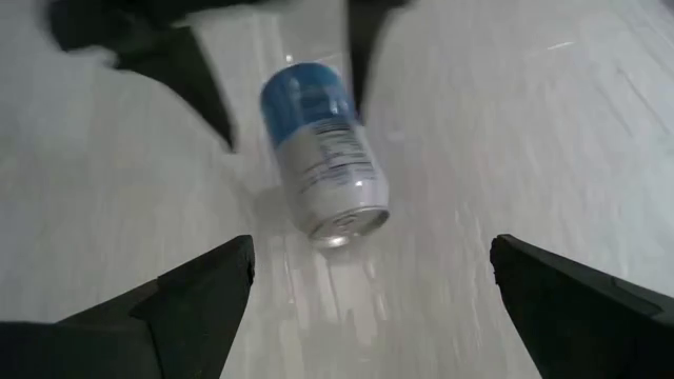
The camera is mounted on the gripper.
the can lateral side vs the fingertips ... Left.
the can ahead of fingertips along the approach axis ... 84 millimetres.
